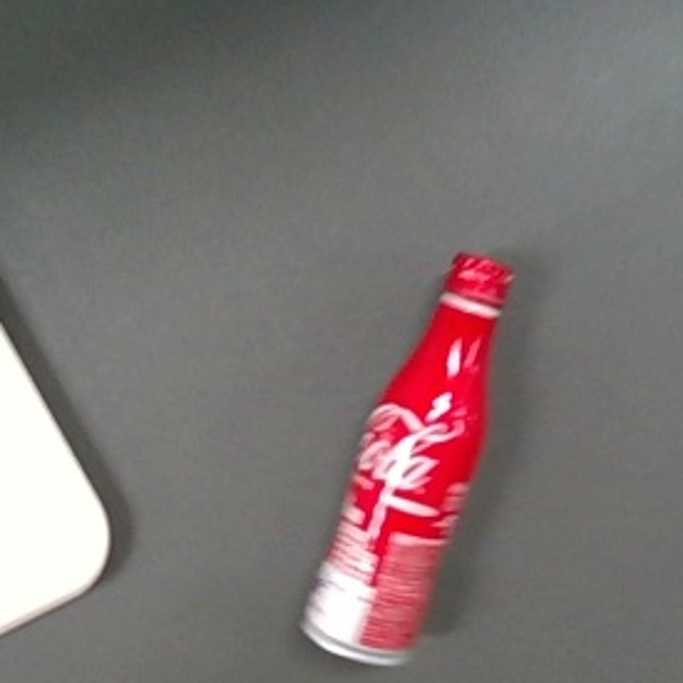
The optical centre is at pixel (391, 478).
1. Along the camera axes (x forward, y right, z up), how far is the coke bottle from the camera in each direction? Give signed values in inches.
(16.1, 0.2, 0.0)
